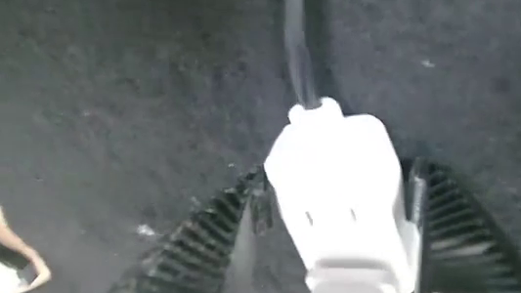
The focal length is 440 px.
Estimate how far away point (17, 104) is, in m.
0.145
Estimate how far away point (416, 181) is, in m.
0.111
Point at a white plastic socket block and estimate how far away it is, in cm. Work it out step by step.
Location: (333, 169)
Edge pixels: (287, 227), (402, 187)
Size in pixels = sqrt((402 - 287)^2 + (227 - 187)^2) = 122 px
Real size ≈ 3.2 cm
Distance = focal length * real size / size in pixels = 440 * 3.2 / 122 = 11.5 cm
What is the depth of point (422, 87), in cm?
10.5
